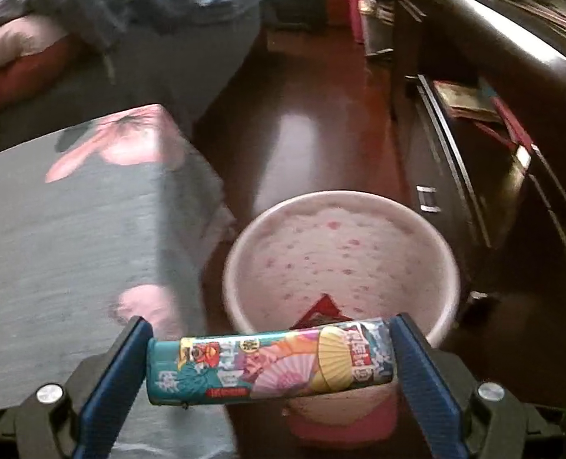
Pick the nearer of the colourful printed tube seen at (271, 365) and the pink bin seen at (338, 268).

The colourful printed tube.

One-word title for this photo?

Gripping

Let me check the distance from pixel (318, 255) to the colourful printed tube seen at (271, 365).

359 mm.

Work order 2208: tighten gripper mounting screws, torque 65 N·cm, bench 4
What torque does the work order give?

65 N·cm

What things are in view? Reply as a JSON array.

["colourful printed cylinder", "gripper fingers", "pink bin", "grey floral fabric", "dark red floor"]

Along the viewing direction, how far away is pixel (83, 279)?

229 mm.

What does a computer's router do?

Directs data between networks

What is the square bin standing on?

The bin is round, not square, and it stands on a dark reddish floor.

